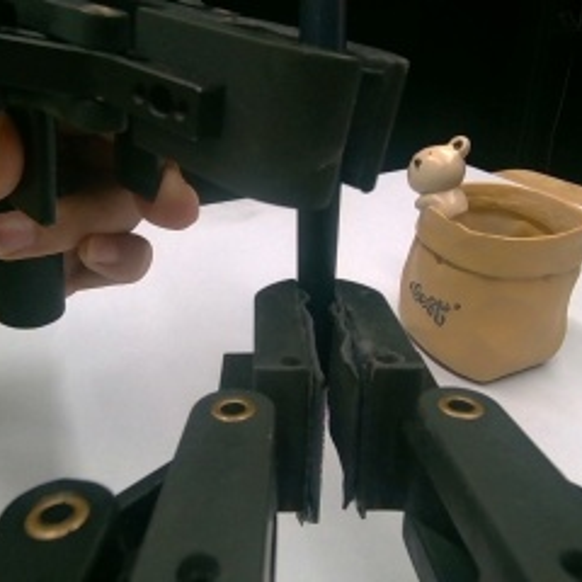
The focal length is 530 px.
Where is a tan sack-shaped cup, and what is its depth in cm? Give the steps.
Location: (495, 258)
Opposite edges: (408, 261), (568, 301)
Span in the image = √((568 - 408)² + (301 - 261)²) = 165 px
Real span ≈ 7.4 cm
Depth = focal length · real span / span in the image = 530 · 7.4 / 165 = 23.8 cm
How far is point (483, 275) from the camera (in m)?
0.229
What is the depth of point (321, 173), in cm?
8.2
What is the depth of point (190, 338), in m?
0.299
